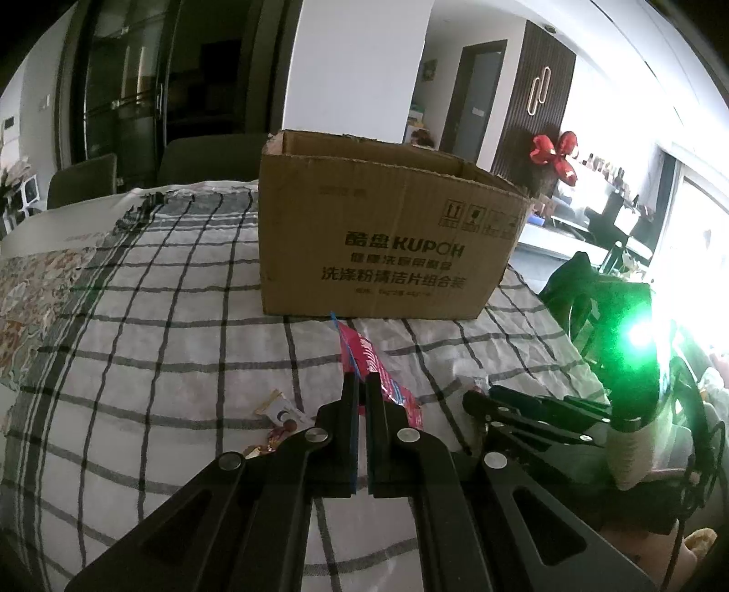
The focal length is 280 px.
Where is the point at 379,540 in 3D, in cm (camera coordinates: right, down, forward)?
(1.1, 14.1, 12.8)

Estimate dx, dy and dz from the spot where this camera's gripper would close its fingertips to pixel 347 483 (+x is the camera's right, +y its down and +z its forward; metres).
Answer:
(-0.003, 0.011, -0.066)

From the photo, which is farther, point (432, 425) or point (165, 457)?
point (432, 425)

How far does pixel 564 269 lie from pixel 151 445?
61.9 cm

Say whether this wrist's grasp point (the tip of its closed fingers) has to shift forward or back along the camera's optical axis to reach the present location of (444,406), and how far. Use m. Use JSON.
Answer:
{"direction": "forward", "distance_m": 0.083}

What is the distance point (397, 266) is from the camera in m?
0.235

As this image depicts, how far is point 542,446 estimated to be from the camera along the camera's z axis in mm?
107

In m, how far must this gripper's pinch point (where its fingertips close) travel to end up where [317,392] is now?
0.087

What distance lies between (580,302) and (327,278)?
472 millimetres

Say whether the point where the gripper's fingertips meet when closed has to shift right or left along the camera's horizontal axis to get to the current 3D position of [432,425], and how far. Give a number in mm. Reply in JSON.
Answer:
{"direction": "right", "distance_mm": 55}

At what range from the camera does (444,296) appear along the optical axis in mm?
266

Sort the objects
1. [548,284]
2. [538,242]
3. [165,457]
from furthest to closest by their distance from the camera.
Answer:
[538,242], [548,284], [165,457]

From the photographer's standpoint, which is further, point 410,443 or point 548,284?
point 548,284

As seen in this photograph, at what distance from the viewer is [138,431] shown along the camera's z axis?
143mm

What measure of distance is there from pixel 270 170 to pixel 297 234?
0.175 feet

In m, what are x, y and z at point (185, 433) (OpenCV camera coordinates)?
(-0.124, 0.087, 0.156)

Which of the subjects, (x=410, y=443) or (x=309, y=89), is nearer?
(x=410, y=443)

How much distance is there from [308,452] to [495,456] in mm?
54

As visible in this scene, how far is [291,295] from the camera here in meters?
0.241

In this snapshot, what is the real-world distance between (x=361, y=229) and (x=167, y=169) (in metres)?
0.677

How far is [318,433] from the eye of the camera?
7.9 centimetres

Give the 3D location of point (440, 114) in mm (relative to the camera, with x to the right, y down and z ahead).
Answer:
(1014, -2502, 2863)

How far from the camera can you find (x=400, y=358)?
0.245 meters

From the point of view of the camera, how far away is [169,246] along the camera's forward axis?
12.73 inches

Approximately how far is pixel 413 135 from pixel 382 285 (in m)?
3.780

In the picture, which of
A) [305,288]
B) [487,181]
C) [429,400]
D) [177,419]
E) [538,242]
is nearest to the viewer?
[177,419]

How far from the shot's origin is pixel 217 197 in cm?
46.9
